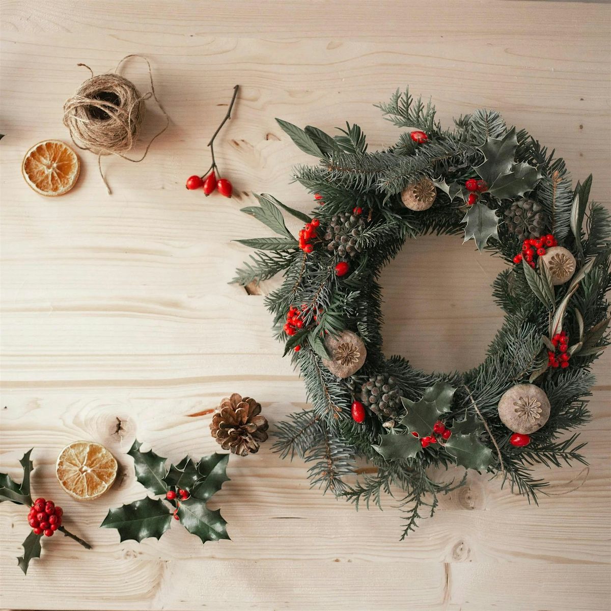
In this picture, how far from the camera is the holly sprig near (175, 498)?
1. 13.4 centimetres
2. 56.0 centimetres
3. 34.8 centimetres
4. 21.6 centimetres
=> 2
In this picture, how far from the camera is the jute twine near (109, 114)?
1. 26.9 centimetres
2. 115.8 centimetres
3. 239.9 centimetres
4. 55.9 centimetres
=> 4
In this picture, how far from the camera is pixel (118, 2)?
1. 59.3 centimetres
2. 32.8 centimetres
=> 1
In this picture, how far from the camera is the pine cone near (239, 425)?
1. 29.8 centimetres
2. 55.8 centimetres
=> 2
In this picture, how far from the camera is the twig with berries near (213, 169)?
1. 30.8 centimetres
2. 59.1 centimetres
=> 2
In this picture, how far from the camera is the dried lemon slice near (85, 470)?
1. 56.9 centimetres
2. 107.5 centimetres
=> 1
